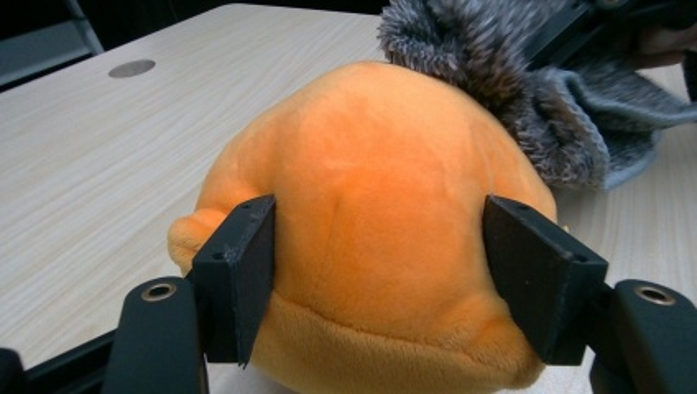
Straight-line distance, the cloth at (525, 105) to the plush at (370, 130): 7 cm.
In this photo, of the cloth at (525, 105) and pixel (503, 317), the more distant one is the cloth at (525, 105).
The Euclidean distance from pixel (503, 317) to pixel (597, 319) measures 2 cm.
Going straight from pixel (96, 148) to pixel (347, 245) covers 28 cm.
Pixel (209, 94) lies at a distance from pixel (577, 48) of about 30 cm.
From the viewpoint of this photo, the plush at (370, 130) is 9 cm away.
